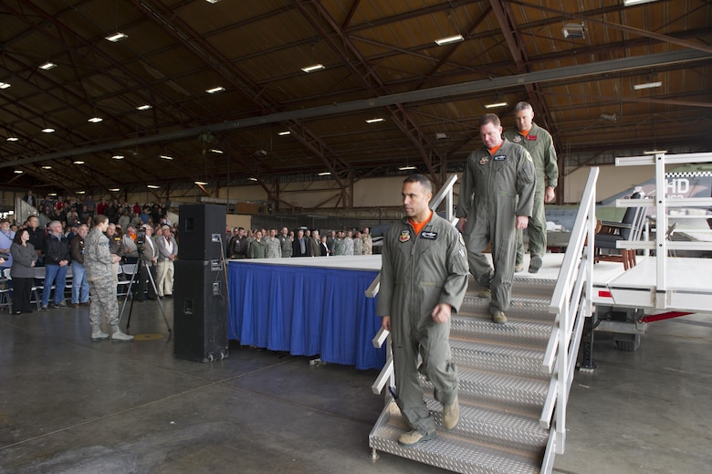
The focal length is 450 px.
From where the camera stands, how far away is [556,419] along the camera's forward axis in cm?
302

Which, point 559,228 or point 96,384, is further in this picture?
point 559,228

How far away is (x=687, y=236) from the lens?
349 inches

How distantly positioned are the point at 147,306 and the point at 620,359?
30.0ft

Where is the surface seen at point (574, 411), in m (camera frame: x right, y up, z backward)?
(2.12, -1.69, -4.34)

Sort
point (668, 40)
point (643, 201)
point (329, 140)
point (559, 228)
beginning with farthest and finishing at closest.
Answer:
1. point (329, 140)
2. point (559, 228)
3. point (668, 40)
4. point (643, 201)

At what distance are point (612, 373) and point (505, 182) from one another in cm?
350

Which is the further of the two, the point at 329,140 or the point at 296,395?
the point at 329,140

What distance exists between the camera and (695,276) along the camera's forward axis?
4734 mm

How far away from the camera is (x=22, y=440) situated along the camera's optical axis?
3477 millimetres

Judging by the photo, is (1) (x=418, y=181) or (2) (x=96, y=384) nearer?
(1) (x=418, y=181)

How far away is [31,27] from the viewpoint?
17422 millimetres

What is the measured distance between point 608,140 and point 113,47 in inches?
853

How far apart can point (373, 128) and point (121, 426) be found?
19563 mm

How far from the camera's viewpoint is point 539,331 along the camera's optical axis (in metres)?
3.65

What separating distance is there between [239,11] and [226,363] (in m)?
13.0

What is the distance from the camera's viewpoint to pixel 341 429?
378cm

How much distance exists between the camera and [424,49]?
15.2 metres

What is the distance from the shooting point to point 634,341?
21.6 feet

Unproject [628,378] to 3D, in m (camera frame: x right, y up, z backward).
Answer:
(3.30, -1.71, -5.42)

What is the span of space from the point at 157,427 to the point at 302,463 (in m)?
1.41

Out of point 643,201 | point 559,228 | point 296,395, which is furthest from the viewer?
point 559,228

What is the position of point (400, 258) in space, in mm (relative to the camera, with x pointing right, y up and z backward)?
(312, -148, -3152)
